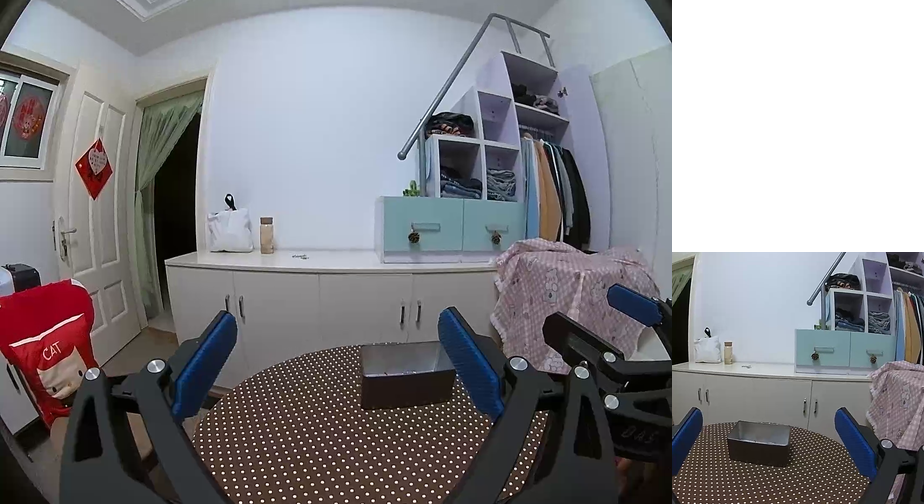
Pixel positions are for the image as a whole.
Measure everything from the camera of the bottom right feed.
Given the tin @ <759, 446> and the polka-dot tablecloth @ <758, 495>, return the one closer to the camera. The polka-dot tablecloth is the nearer one.
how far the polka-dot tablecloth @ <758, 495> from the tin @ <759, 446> They're about 114 millimetres apart.
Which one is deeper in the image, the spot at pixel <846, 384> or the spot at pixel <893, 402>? It would be the spot at pixel <846, 384>.
